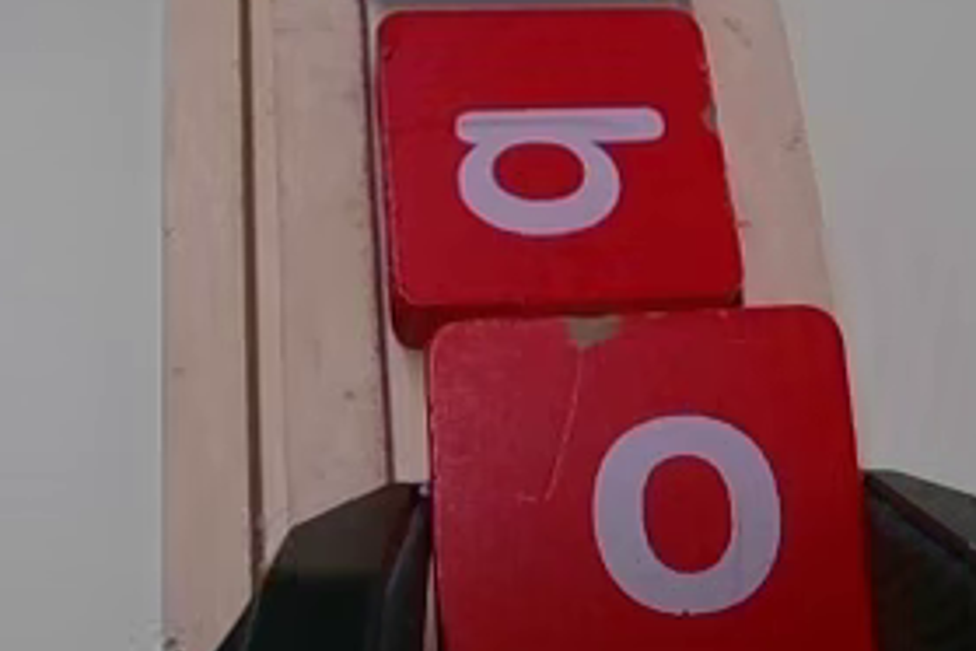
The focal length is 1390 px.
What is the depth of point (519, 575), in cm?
9.4
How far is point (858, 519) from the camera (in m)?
0.096
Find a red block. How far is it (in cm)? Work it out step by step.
Pixel: (648, 484)
Edge pixels: (436, 542), (862, 512)
Size in the image = √((862 - 436)² + (542 - 512)²) = 427 px
Real size ≈ 3.0 cm
Distance from the camera = focal length · real size / size in the image = 1390 · 3.0 / 427 = 9.8 cm
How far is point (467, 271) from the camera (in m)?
0.118
